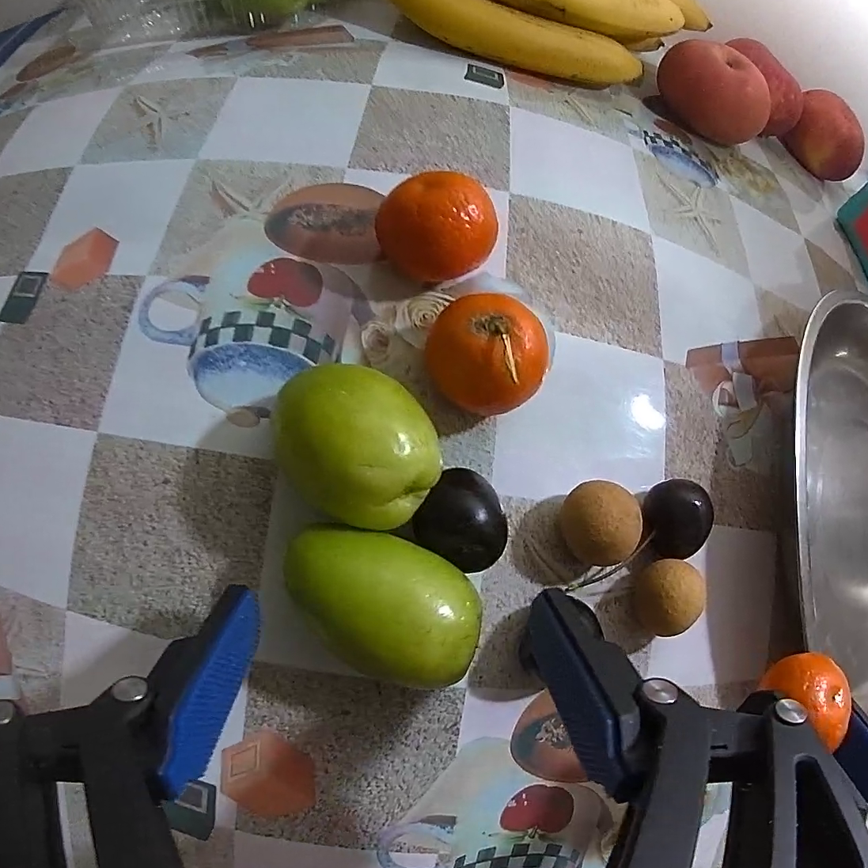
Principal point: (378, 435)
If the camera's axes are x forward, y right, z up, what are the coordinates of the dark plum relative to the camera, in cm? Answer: (12.5, 1.9, -1.5)
